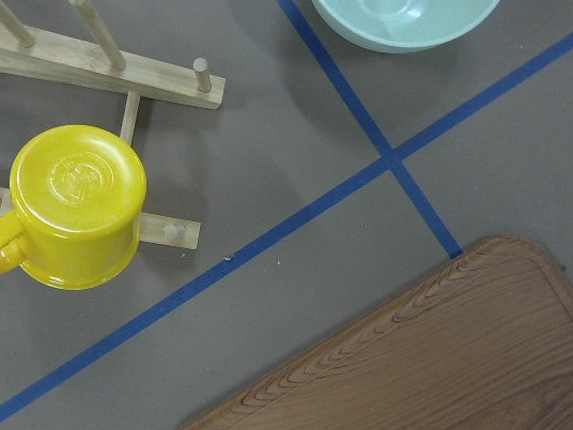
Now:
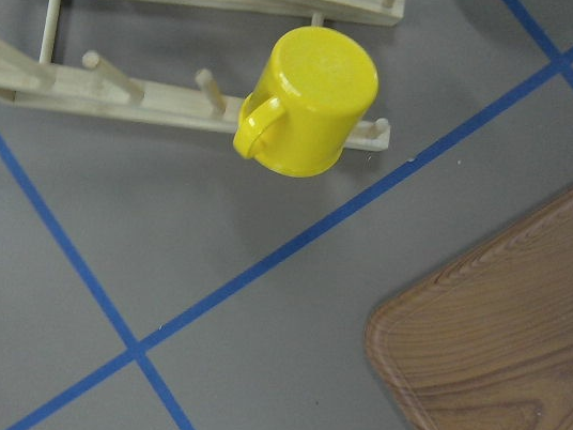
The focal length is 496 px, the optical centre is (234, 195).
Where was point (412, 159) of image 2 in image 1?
[229, 258]
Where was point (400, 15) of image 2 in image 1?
[218, 100]
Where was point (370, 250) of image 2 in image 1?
[178, 359]
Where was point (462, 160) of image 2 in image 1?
[283, 261]
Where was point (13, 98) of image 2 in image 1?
out of view
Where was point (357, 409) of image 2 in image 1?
out of view
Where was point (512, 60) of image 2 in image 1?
[341, 154]
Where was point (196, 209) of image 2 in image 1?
out of view
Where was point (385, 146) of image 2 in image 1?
[193, 245]
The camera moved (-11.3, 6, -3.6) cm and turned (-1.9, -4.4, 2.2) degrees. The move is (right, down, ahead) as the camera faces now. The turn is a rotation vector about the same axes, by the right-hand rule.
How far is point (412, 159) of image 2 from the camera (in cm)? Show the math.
Same point in image 1: (229, 258)
Lens distortion: small
Corrected for the turn = (229, 258) rotated by (1.9, 4.4, -2.2) degrees = (269, 241)
Disparity in x = 269 − 412 = -143 px
Pixels from centre = 269 − 234 = 35 px
Depth = (focal length × move right − pixels from centre × move ahead) ÷ disparity = (496 × (-11.3) − 35 × (-3.6)) ÷ (-143) = (-5604.8 − (-126)) ÷ (-143) = -5478.8 ÷ (-143) = 38.3 cm
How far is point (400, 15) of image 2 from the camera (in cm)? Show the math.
Same point in image 1: (218, 100)
Lens distortion: small
Corrected for the turn = (218, 100) rotated by (1.9, 4.4, -2.2) degrees = (252, 83)
Disparity in x = 252 − 400 = -148 px
Pixels from centre = 252 − 234 = 18 px
Depth = (focal length × move right − pixels from centre × move ahead) ÷ disparity = (496 × (-11.3) − 18 × (-3.6)) ÷ (-148) = (-5604.8 − (-64.8)) ÷ (-148) = -5540 ÷ (-148) = 37.4 cm
